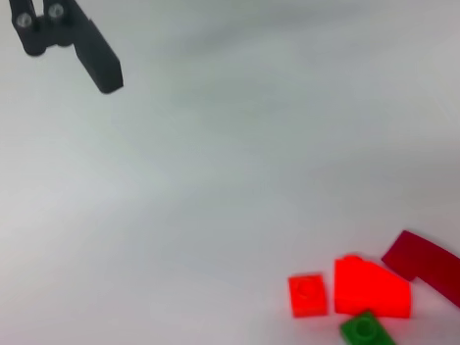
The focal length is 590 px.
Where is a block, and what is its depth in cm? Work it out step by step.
Position in the image: (378, 287)
Edge pixels: (371, 311), (374, 262)
Apparent size = √((374 - 371)² + (311 - 262)²) = 49 px
Real size ≈ 2.1 cm
Distance from the camera = focal length × real size / apparent size = 590 × 2.1 / 49 = 25.3 cm
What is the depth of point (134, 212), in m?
0.330
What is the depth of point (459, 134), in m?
0.312
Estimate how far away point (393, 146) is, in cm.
31.7
